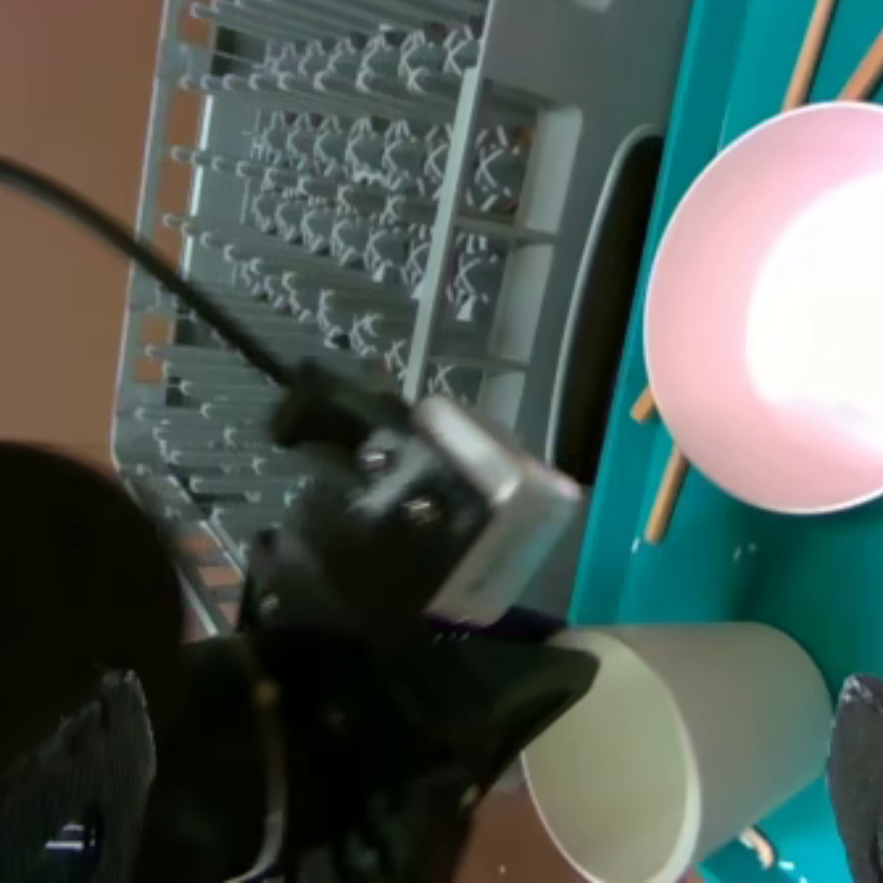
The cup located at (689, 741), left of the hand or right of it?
Right

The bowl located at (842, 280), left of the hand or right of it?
Right

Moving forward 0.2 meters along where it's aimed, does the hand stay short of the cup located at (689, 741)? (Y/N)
N

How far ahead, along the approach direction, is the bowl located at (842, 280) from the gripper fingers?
20.1 centimeters

